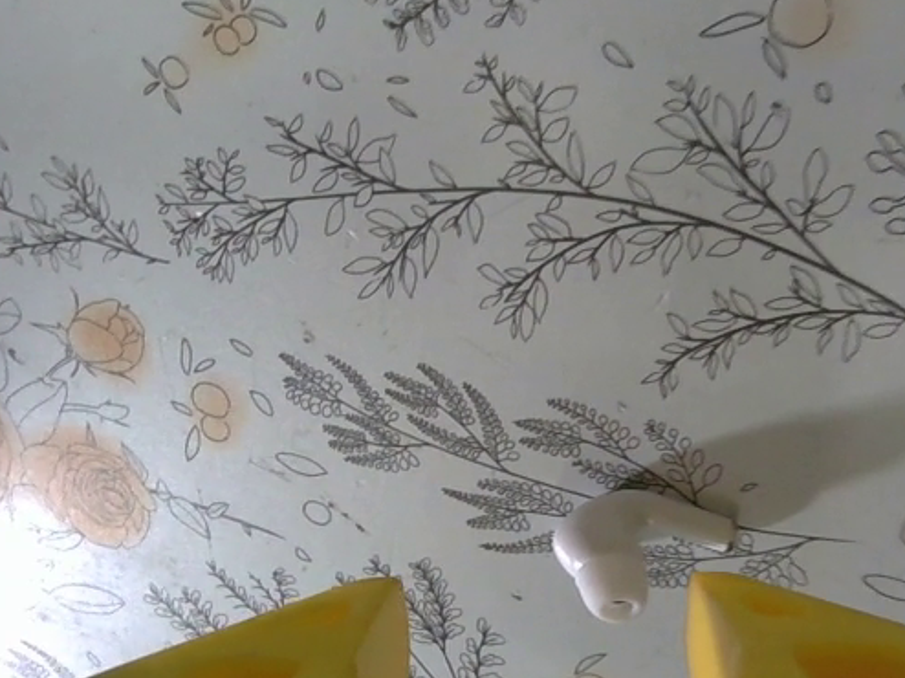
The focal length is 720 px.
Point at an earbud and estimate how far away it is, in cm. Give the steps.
Position in the image: (629, 546)
Edges: (576, 583), (688, 503)
Apparent size = sqrt((688 - 576)**2 + (583 - 503)**2) = 138 px
Physical size ~ 2.5 cm
Depth = focal length * physical size / apparent size = 720 * 2.5 / 138 = 13.0 cm
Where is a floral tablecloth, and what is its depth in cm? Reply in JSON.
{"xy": [499, 118], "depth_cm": 12.0}
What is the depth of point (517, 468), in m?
0.138
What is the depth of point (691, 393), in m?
0.127
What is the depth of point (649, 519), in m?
0.128
